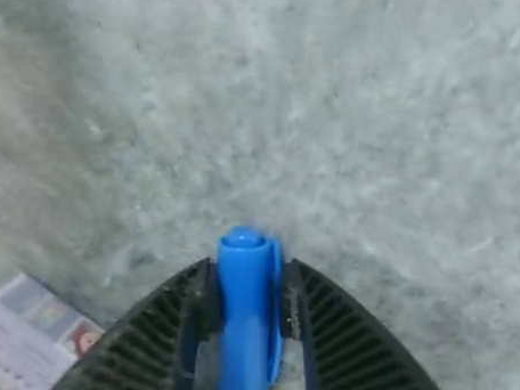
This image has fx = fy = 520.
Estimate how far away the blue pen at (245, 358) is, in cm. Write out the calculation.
Real size ≈ 1.5 cm
Endpoints: (219, 358), (281, 358)
Apparent size = 281 - 219 = 62 px
Depth = focal length × real size / apparent size = 520 × 1.5 / 62 = 12.6 cm
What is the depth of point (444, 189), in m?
0.115
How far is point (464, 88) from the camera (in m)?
0.109
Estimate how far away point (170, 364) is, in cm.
9.4
